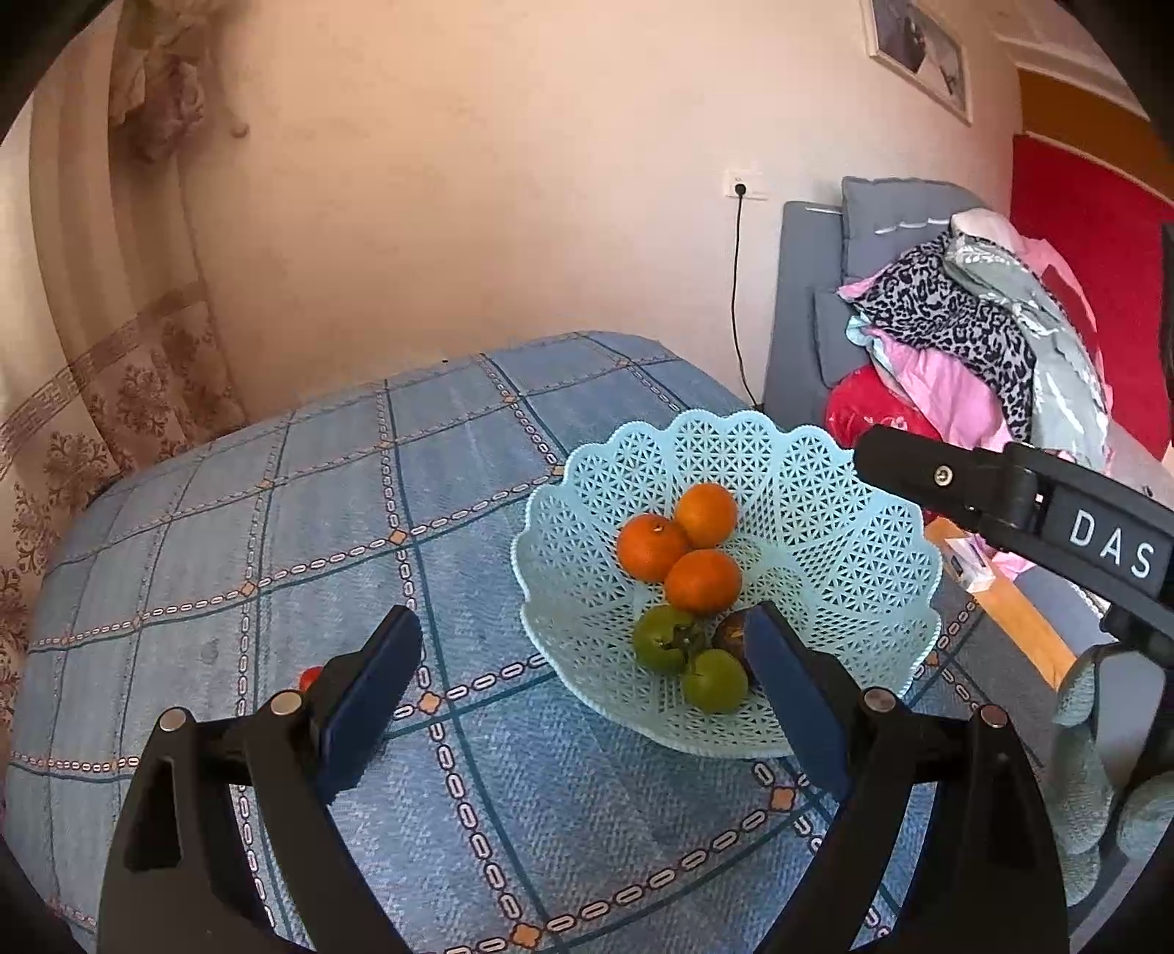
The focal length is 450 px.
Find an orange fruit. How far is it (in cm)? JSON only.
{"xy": [650, 541], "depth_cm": 23.5}
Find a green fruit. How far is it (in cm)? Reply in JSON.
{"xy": [715, 684], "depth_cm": 17.0}
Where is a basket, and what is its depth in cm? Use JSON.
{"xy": [841, 555], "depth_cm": 23.0}
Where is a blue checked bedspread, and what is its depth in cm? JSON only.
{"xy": [507, 820], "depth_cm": 15.7}
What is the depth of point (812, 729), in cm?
7.1
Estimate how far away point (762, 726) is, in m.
0.155
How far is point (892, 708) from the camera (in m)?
0.064
